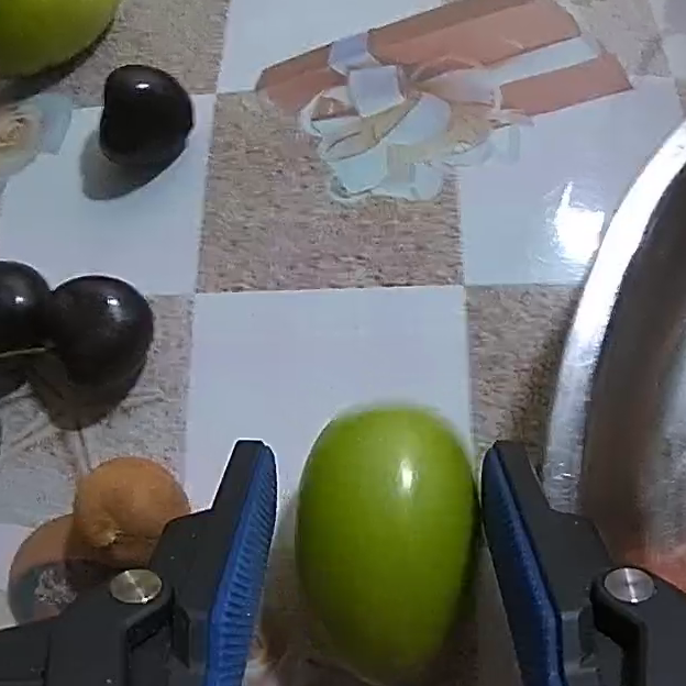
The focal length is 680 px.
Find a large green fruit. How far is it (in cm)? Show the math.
Position in the image: (387, 486)
Edge pixels: (295, 537), (472, 553)
Apparent size = sqrt((472 - 295)^2 + (553 - 537)^2) = 178 px
Physical size ≈ 3.2 cm
Depth = focal length * physical size / apparent size = 680 * 3.2 / 178 = 12.2 cm
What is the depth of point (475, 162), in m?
0.173
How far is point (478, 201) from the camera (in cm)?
16.9
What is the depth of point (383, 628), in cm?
10.8
